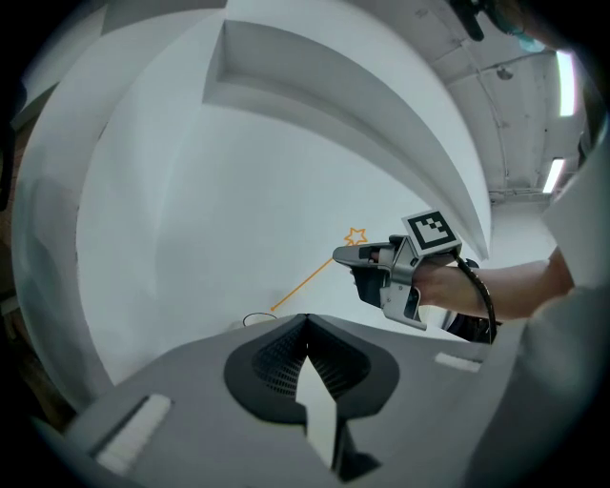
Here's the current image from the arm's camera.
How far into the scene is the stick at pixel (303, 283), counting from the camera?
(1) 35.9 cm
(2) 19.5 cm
(1)
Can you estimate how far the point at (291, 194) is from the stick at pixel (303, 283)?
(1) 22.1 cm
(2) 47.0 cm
(1)
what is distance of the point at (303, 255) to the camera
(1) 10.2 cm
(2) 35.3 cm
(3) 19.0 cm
(2)
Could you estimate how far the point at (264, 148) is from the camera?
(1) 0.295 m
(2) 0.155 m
(1)
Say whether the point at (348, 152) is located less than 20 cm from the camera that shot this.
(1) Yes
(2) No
(2)
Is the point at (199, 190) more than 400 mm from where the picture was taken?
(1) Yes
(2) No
(2)
